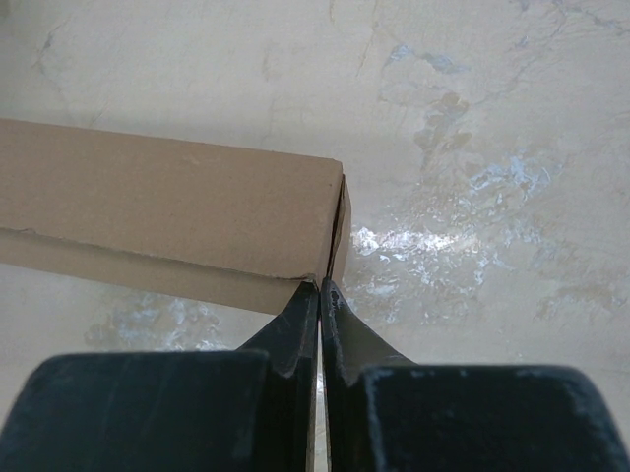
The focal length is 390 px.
**How far from the camera would you say point column 301, row 331 is? No need to be exact.**
4 in

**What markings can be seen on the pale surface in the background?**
Blotchy stains and scuffs

**The box @ column 167, row 197 — depth? No need to be exact.**
6 in

**As seen in the photo, which lies farther from the camera: point column 450, row 54 or point column 11, row 218?**
Point column 450, row 54

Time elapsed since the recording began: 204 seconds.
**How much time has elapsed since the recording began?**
204 seconds have elapsed since the recording began.

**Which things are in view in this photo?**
Brown cardboard box, black gripper fingers, pale surface

**What's the range from the camera to point column 121, row 255? No need to be exact.**
6 in

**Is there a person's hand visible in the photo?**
No, there is no person's hand visible.

